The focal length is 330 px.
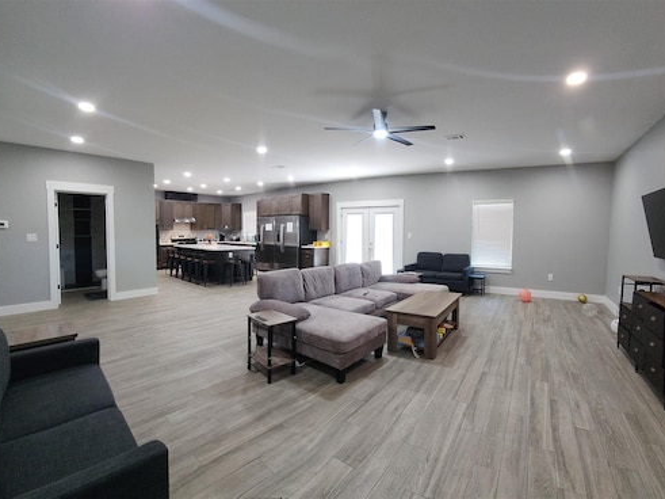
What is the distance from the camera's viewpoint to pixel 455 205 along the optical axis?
290 inches

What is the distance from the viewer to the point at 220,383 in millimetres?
3065

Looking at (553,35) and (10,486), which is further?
(553,35)

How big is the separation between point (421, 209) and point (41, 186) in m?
7.33

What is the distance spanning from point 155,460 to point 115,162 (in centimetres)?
671

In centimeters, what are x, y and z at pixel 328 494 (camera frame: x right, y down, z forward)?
(-1, 132, 177)

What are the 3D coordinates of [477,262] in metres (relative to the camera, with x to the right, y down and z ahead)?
(3.31, 0.30, 7.24)

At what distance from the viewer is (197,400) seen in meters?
2.76

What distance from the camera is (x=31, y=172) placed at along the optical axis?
5.68 metres

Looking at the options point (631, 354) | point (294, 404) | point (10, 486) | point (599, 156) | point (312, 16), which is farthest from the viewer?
point (599, 156)

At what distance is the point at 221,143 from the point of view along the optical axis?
5.29 meters

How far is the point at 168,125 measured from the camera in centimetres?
442

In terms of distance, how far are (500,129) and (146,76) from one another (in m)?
4.07

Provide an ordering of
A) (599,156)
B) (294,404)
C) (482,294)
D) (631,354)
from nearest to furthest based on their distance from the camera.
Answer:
(294,404) < (631,354) < (599,156) < (482,294)

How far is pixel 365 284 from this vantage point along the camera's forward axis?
5.60 metres

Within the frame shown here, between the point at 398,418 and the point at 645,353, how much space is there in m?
2.38

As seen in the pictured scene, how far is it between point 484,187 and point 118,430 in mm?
7298

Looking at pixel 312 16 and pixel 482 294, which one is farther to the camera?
pixel 482 294

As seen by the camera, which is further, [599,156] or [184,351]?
[599,156]

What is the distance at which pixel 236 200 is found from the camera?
44.0ft

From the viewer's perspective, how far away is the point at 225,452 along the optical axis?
2124 millimetres

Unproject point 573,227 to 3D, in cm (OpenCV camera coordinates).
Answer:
(479, -44, 621)

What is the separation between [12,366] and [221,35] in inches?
102
